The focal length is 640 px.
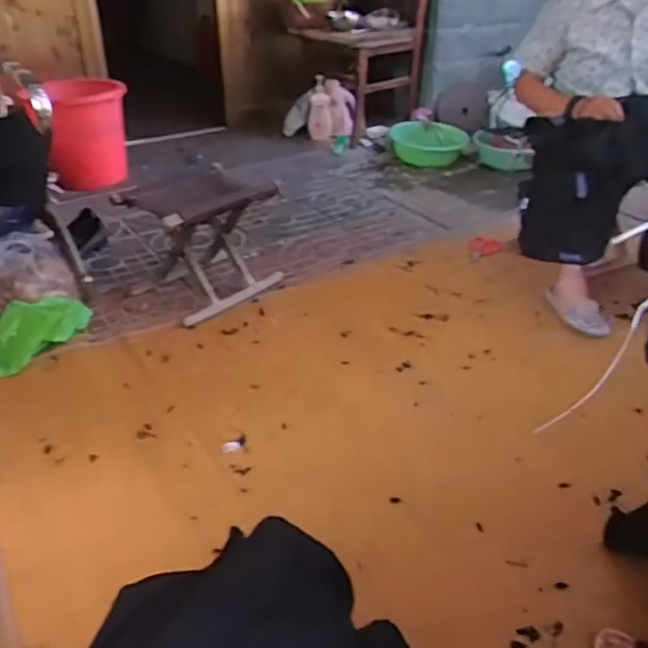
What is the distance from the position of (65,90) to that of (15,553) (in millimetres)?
1857

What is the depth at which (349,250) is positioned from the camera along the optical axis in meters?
2.117

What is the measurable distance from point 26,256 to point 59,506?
0.755m

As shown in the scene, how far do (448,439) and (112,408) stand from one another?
74.1cm

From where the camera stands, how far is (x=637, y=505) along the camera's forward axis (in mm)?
1165

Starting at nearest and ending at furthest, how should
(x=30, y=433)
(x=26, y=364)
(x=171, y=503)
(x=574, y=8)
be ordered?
(x=171, y=503)
(x=30, y=433)
(x=26, y=364)
(x=574, y=8)

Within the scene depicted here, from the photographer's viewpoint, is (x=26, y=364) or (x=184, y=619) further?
(x=26, y=364)

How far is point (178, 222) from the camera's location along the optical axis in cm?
154.6

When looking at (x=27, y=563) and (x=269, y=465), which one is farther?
(x=269, y=465)

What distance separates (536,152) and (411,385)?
72.3 cm

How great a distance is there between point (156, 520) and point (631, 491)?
0.862 m

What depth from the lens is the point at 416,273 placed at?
2.027 meters

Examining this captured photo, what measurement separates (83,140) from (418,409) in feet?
5.596

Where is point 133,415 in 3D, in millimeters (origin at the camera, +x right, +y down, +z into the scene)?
(-410, 196, 1383)

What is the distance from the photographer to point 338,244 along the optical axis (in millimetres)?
2179

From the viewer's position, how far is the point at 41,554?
109.1 centimetres

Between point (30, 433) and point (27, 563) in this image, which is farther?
point (30, 433)

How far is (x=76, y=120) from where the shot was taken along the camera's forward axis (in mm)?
2410

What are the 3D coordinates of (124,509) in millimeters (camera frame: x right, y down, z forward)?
(-365, 339, 1173)

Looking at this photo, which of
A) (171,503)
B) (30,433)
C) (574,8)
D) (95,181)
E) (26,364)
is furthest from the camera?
(95,181)

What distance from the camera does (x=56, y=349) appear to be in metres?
1.549

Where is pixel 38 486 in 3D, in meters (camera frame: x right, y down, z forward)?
(-0.540, 0.308, 1.214)

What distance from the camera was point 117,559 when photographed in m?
1.067
